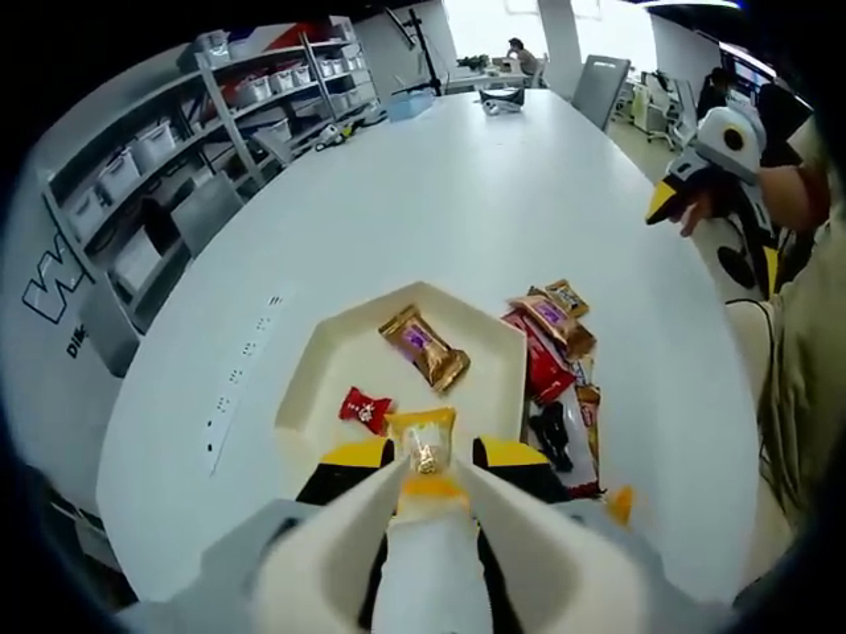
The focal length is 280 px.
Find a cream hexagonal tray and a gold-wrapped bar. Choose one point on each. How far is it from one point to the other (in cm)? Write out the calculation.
Cream hexagonal tray: pixel (317, 383), depth ≈ 24.2 cm
Gold-wrapped bar: pixel (423, 349), depth ≈ 22.7 cm
Offset across the image ≈ 10.6 cm
Depth offset = 24.2 − 22.7 = 1.5 cm
Total distance = √(offset across the image² + depth offset²) = √(10.6² + 1.5²) = 10.7 cm
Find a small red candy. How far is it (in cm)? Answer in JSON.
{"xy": [361, 410], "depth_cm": 21.0}
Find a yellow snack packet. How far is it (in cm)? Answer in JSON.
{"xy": [421, 440], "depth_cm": 17.5}
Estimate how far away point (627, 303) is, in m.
0.228
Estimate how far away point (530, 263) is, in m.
0.289
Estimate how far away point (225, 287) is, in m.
0.439
